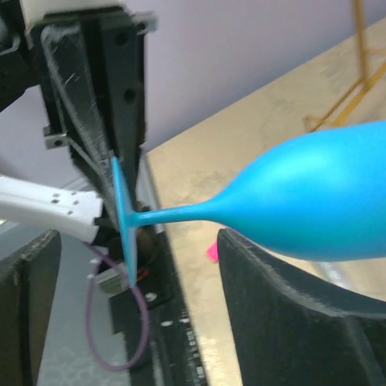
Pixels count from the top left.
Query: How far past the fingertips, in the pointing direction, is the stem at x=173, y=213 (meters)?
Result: 0.038m
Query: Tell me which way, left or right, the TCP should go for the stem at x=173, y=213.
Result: right
